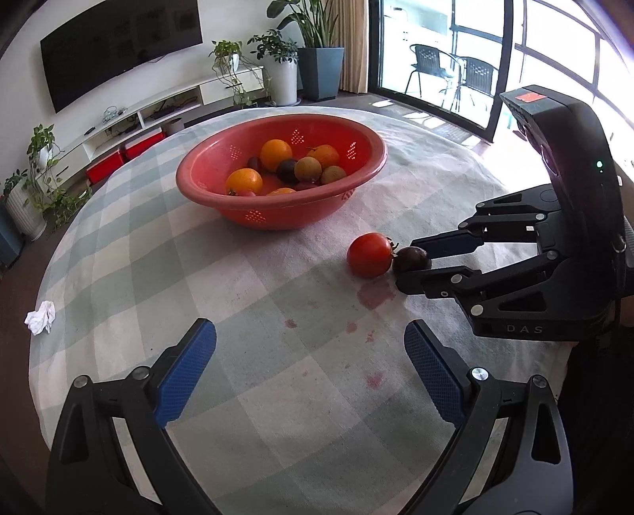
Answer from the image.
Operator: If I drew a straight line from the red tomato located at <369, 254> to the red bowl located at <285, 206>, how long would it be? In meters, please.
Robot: ~0.071 m
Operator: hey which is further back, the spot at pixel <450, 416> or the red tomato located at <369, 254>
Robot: the red tomato located at <369, 254>
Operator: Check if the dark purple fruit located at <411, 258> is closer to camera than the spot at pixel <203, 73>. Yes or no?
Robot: yes
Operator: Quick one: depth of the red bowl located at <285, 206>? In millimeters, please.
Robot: ~167 mm
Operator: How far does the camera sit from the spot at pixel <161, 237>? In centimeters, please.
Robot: ~22.9 cm
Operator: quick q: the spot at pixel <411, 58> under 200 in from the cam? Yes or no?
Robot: yes
